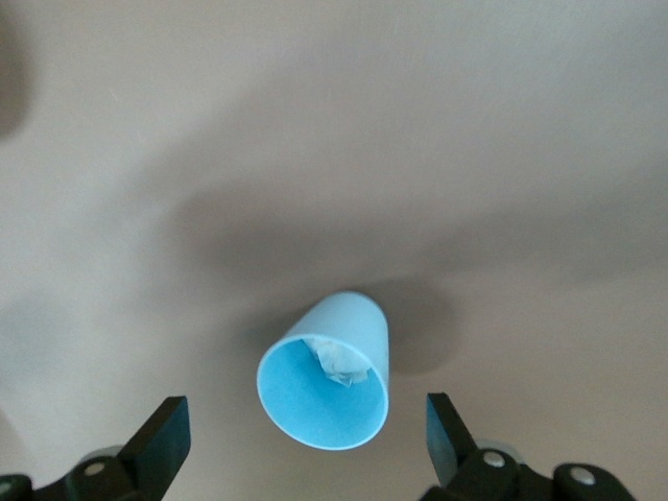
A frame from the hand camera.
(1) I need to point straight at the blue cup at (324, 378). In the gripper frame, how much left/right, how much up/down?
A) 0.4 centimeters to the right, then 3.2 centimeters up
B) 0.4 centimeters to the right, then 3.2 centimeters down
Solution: B
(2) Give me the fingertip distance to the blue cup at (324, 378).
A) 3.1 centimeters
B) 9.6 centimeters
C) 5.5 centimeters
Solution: B
